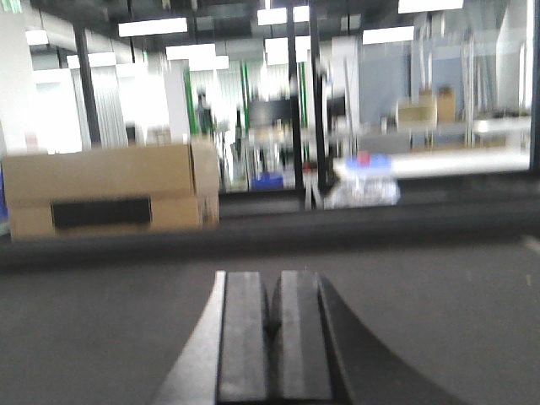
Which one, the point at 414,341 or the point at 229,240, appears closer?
the point at 414,341

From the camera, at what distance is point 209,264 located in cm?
95.4

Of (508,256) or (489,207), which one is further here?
(489,207)

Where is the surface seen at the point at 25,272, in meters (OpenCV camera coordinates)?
(-0.583, 0.201, 1.011)

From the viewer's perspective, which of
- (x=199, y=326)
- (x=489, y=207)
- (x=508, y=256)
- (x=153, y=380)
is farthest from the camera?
(x=489, y=207)

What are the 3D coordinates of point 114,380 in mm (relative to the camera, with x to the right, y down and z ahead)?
(-210, 261, 574)

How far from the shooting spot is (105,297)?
83.2 cm

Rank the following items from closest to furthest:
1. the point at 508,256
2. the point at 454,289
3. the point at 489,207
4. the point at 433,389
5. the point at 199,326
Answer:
the point at 433,389, the point at 199,326, the point at 454,289, the point at 508,256, the point at 489,207

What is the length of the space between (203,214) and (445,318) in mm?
610

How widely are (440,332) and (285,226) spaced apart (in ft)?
1.385

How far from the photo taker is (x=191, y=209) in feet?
3.278

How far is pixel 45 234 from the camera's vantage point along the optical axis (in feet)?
3.370

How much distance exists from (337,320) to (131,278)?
895 mm

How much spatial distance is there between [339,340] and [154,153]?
0.951 metres

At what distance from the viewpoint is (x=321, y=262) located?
901 mm

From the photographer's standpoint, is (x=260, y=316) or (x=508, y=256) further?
(x=508, y=256)

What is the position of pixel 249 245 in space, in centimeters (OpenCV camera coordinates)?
(-4.6, 13.1, 97.7)

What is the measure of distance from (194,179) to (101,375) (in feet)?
1.656

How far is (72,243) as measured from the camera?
39.38 inches

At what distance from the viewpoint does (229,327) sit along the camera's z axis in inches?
3.47

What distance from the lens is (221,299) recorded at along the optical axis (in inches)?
3.84

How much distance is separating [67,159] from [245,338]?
3.389 feet

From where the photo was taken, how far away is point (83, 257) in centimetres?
101.5
